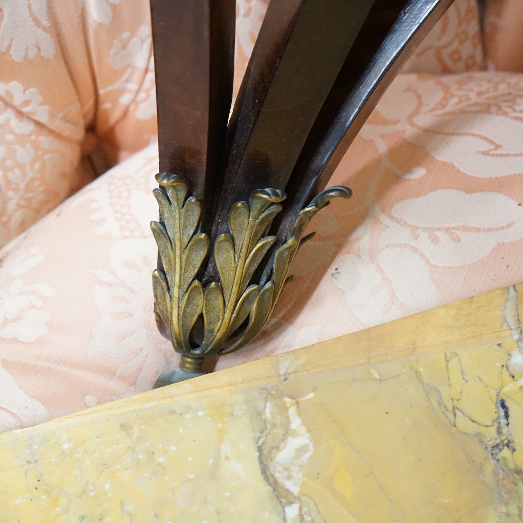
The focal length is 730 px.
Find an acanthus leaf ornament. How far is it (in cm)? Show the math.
Position in the image: (232, 266)
Endpoints: (156, 386), (269, 188)
Size in the image = sqrt((269 - 156)^2 + (386 - 188)^2) = 228 px
Actual size: about 10.5 cm
Distance = focal length * actual size / size in the image = 730 * 10.5 / 228 = 33.6 cm
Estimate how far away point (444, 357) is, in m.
0.327
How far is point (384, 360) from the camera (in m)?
0.330
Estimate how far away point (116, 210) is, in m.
0.429
